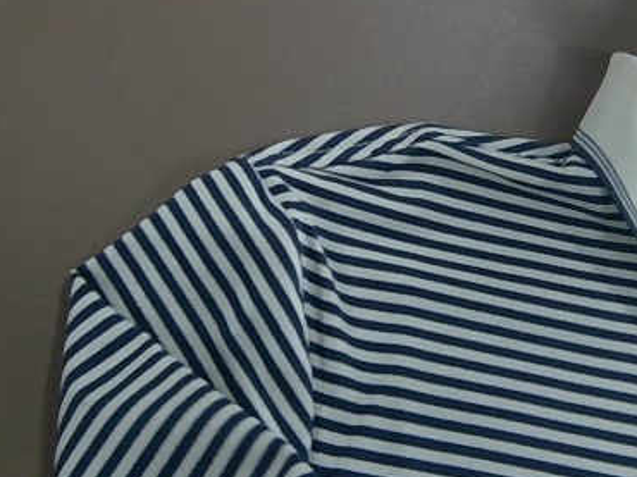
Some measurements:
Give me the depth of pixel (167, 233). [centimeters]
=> 23.4
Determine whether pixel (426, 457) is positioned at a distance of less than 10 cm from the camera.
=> No
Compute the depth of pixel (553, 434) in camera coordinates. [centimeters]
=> 24.4
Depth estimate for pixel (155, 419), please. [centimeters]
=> 20.7
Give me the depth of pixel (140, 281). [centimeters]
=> 23.1
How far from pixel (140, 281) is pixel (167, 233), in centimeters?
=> 1.6
